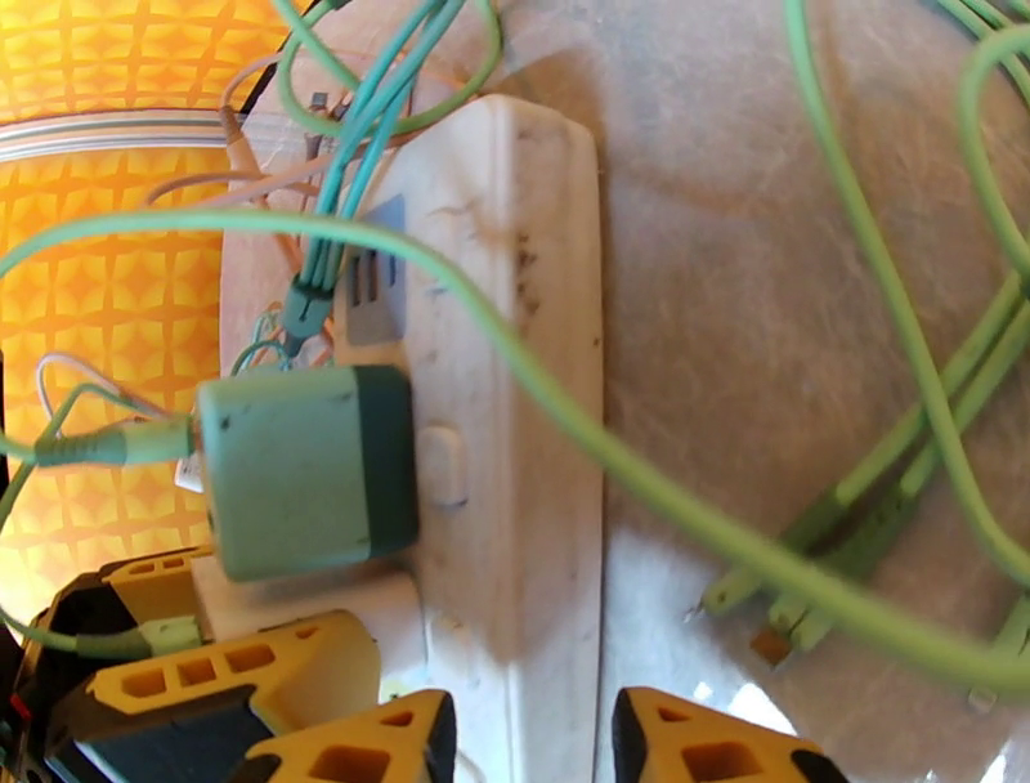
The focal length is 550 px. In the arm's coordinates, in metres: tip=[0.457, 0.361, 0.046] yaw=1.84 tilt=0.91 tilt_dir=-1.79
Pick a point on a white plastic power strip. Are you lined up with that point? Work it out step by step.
White plastic power strip: pixel (495, 186)
Going straight down, the gripper lands at: (649, 635)
Offset right in the image ≈ -0.009 m
Offset up in the image ≈ 0.089 m
Image right, in the arm's axes = (cos(yaw), sin(yaw)) = (cos(1.84), sin(1.84)) = (-0.266, 0.964)
Image up, in the arm's axes = (-sin(yaw), cos(yaw)) = (-0.964, -0.266)
Move = offset right × image right + offset up × image up = -0.009 × (-0.266, 0.964) + 0.089 × (-0.964, -0.266) = (-0.083, -0.032) m
New position = tip + move = (0.457, 0.361) + (-0.083, -0.032) = (0.374, 0.329) m
Length of the move = √((-0.083)² + (-0.032)²) = 0.089 m
Lined up (within 0.02 m)? 0.089 ≥ 0.02, so no
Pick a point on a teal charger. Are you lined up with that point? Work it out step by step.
Teal charger: pixel (309, 450)
Going straight down, the gripper lands at: (649, 635)
Offset right in the image ≈ -0.037 m
Offset up in the image ≈ 0.043 m
Image right, in the arm's axes = (cos(yaw), sin(yaw)) = (cos(1.84), sin(1.84)) = (-0.266, 0.964)
Image up, in the arm's axes = (-sin(yaw), cos(yaw)) = (-0.964, -0.266)
Move = offset right × image right + offset up × image up = -0.037 × (-0.266, 0.964) + 0.043 × (-0.964, -0.266) = (-0.032, -0.047) m
New position = tip + move = (0.457, 0.361) + (-0.032, -0.047) = (0.425, 0.314) m
Length of the move = √((-0.032)² + (-0.047)²) = 0.057 m
Lined up (within 0.02 m)? 0.057 ≥ 0.02, so no
